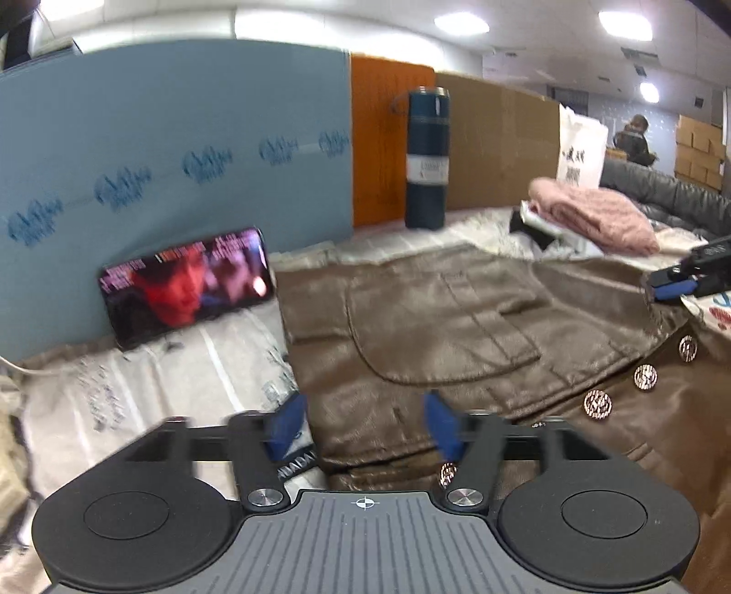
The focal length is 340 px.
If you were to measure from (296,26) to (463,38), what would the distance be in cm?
242.7

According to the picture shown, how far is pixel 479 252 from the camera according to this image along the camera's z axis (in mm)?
355

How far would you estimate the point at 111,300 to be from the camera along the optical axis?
9.07 inches

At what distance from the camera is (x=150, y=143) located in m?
0.223

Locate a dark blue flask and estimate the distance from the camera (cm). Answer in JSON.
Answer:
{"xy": [427, 158], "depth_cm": 46.2}

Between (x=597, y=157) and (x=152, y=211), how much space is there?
1.045 metres

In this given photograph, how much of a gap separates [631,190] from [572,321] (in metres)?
1.760

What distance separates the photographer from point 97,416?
0.165 m

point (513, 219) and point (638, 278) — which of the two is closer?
point (638, 278)

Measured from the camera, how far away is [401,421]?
0.180 meters

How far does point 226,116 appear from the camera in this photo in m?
0.272

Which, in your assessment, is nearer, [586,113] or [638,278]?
[638,278]

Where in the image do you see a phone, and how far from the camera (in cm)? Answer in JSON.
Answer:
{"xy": [188, 286], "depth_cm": 27.2}

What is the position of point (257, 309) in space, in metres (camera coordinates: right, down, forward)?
(-0.101, -0.005, 0.296)

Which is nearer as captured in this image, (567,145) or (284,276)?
(284,276)

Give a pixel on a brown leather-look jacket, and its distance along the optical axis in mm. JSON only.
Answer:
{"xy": [439, 320], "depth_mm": 260}

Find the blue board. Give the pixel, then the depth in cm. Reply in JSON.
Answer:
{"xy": [160, 151], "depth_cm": 23.4}

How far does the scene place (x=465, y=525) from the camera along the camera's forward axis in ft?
0.163

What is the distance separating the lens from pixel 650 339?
22.6 centimetres

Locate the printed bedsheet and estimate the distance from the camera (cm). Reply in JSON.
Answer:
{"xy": [151, 384], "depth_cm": 19.5}

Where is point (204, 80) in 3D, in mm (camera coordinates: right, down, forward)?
(-155, -220, 236)

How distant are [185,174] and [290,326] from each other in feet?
0.587
